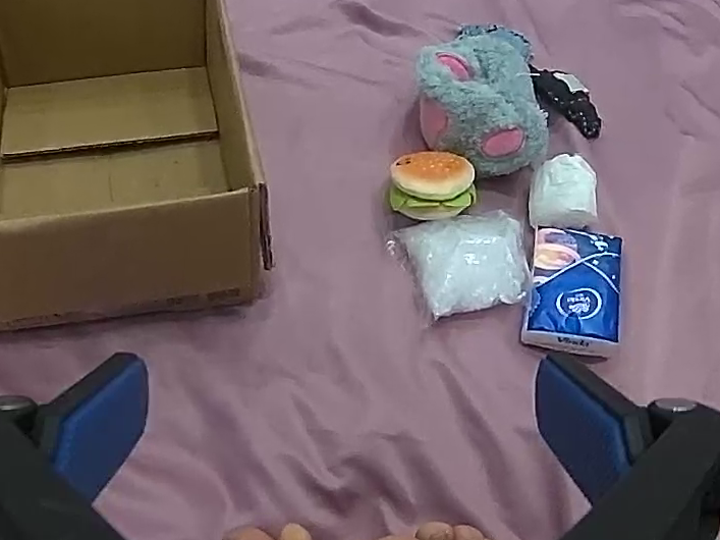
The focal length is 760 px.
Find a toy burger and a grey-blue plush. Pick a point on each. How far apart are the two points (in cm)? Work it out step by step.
Toy burger: pixel (432, 184), depth ~ 42.7 cm
Grey-blue plush: pixel (480, 106), depth ~ 44.4 cm
Gap in the image plane ~ 5.6 cm
Depth gap = 44.4 - 42.7 = 1.7 cm
Distance = sqrt(gap in the image plane**2 + depth gap**2) = sqrt(5.6**2 + 1.7**2) = 5.9 cm
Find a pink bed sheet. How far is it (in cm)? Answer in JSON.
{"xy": [312, 401], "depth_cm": 37.0}
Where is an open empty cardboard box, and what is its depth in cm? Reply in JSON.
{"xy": [93, 142], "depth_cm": 45.5}
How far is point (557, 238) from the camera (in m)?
0.424
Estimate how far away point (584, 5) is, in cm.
63.9
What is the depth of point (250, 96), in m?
0.506
